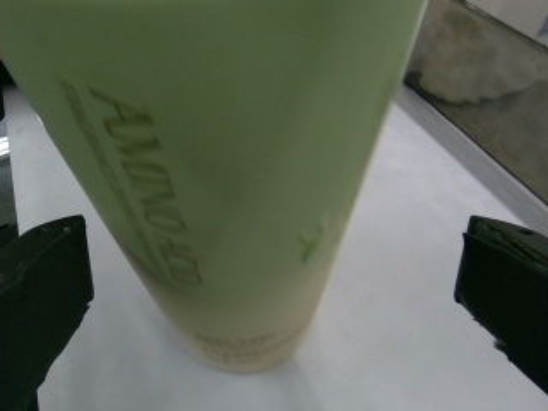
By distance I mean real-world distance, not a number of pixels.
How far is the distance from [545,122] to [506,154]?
0.111 ft

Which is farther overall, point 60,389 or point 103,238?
point 103,238

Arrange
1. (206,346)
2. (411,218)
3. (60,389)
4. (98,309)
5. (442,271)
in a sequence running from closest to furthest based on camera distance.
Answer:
(206,346) → (60,389) → (98,309) → (442,271) → (411,218)

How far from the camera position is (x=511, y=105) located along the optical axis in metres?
0.24

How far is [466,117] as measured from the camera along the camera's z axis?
27.0 cm

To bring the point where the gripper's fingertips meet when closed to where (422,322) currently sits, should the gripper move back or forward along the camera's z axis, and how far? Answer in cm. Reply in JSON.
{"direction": "forward", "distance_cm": 8.7}

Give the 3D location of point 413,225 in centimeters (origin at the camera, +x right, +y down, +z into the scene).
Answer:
(8.4, 1.2, 23.4)

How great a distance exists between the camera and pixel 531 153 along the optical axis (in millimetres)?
236

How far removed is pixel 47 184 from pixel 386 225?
22.8 cm

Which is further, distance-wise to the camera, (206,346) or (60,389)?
(60,389)

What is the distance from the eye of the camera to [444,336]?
7.71 inches

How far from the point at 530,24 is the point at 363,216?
15.7 cm

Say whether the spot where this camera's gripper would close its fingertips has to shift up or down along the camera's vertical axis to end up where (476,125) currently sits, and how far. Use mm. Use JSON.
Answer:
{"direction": "up", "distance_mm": 60}

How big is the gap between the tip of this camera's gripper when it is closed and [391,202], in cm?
15.1

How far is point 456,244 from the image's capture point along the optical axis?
227 millimetres

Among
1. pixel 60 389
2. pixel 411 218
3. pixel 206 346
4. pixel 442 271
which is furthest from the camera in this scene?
pixel 411 218

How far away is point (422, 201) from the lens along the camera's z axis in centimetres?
24.4

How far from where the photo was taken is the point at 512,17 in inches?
9.36

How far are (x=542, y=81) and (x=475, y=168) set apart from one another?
2.52 inches

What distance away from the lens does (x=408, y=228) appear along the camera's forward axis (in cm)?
23.2

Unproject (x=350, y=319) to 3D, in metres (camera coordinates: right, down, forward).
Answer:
(0.039, 0.060, 0.199)

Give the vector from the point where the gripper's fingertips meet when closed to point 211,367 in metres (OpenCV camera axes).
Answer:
(-0.029, 0.073, 0.067)

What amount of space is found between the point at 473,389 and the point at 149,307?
164 mm

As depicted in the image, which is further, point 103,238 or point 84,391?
point 103,238

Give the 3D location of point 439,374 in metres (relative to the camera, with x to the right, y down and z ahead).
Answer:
(0.079, 0.081, 0.186)

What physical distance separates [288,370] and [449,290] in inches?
3.86

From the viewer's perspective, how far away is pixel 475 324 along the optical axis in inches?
7.87
